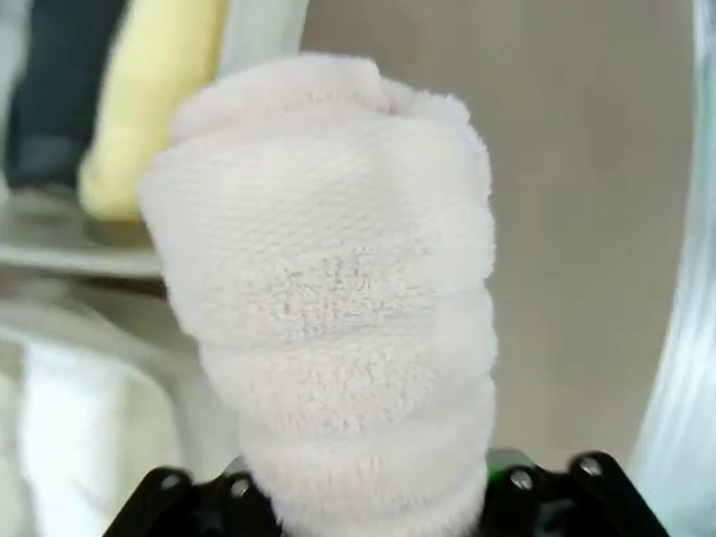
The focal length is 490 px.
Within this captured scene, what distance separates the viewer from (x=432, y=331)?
0.283ft

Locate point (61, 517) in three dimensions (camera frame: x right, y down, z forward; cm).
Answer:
(-22.8, 18.7, 28.7)

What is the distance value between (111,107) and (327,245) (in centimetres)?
22.7

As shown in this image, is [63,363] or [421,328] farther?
[63,363]

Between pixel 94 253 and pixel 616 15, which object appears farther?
pixel 616 15

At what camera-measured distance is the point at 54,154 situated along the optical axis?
261 millimetres

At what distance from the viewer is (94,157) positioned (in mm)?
245

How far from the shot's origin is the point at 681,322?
0.47 m

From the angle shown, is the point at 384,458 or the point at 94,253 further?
the point at 94,253

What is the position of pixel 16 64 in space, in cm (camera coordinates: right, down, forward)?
(-26.4, -16.0, 28.7)

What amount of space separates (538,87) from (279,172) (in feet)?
0.99

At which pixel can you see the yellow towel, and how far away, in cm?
(156, 91), 25.9 cm

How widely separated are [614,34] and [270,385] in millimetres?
368

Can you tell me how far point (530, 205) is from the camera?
32.2cm

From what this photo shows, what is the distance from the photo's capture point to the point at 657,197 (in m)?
0.32

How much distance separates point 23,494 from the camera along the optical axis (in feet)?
1.06

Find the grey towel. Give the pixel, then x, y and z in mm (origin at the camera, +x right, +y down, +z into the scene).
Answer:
[62, 78], at (-190, -124, 257)

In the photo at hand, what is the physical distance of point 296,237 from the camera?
0.254 feet

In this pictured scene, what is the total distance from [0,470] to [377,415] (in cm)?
39.8
